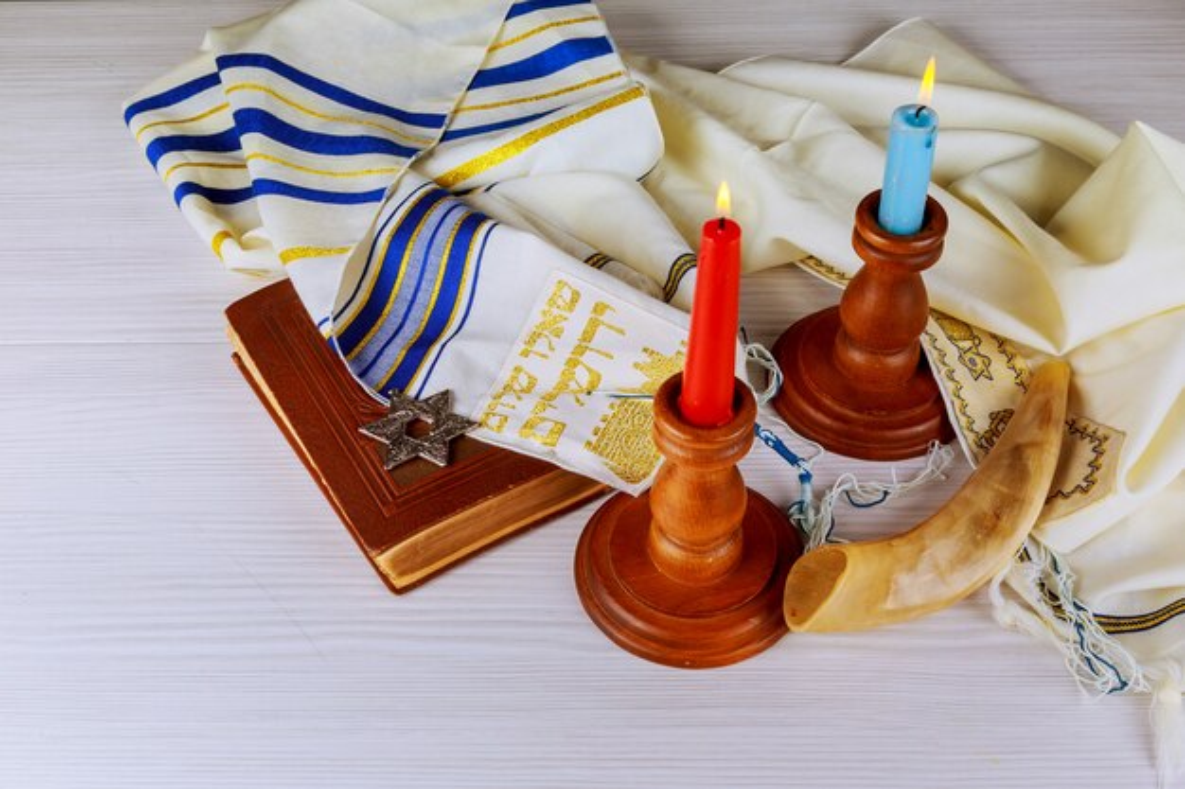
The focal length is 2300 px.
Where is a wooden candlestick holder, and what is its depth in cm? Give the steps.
Position in the image: (689, 547)
Opposite edges: (674, 665), (735, 385)
Size in the image = sqrt((735 - 674)^2 + (665 - 385)^2) = 287 px
True size ≈ 16.2 cm
Distance from the camera = focal length * true size / size in the image = 2300 * 16.2 / 287 = 129.8 cm
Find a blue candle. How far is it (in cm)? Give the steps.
Position in the image: (909, 163)
Opposite edges: (896, 233), (930, 59)
Size in the image = sqrt((930 - 896)^2 + (233 - 59)^2) = 177 px
True size ≈ 10.0 cm
Distance from the camera = focal length * true size / size in the image = 2300 * 10.0 / 177 = 129.9 cm
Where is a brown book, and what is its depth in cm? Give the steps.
Position in the image: (353, 462)
Opposite edges: (228, 330), (504, 538)
Size in the image = sqrt((504 - 228)^2 + (538 - 330)^2) = 346 px
True size ≈ 20.7 cm
Distance from the camera = focal length * true size / size in the image = 2300 * 20.7 / 346 = 137.6 cm
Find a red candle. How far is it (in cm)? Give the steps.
Position in the image: (714, 322)
Opposite edges: (705, 426), (725, 184)
Size in the image = sqrt((725 - 705)^2 + (426 - 184)^2) = 243 px
True size ≈ 12.4 cm
Distance from the camera = focal length * true size / size in the image = 2300 * 12.4 / 243 = 117.4 cm
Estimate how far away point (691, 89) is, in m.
1.651
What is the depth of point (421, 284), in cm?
147.3
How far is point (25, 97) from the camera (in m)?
1.753
